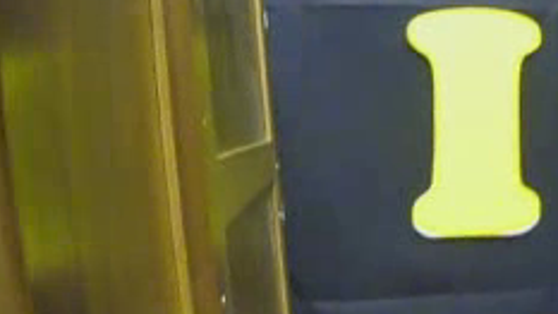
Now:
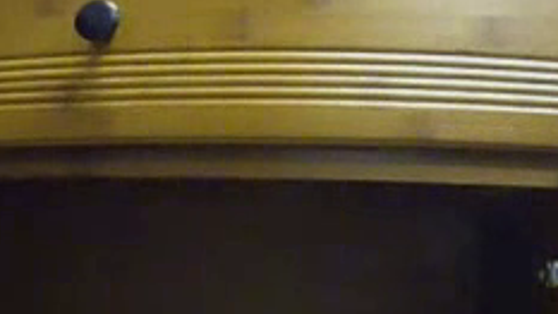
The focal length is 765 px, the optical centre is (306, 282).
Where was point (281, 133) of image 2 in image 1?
out of view
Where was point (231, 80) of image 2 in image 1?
out of view
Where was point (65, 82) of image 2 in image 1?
out of view
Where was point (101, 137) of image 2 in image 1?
out of view
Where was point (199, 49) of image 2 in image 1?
out of view
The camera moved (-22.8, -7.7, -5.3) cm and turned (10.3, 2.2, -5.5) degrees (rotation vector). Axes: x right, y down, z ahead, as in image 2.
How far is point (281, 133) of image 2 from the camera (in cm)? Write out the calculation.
Same point in image 1: out of view, so can't triangulate
Depth by eye ≈ 40.3 cm
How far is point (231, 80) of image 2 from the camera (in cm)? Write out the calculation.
Same point in image 1: out of view, so can't triangulate
Depth by eye ≈ 40.3 cm
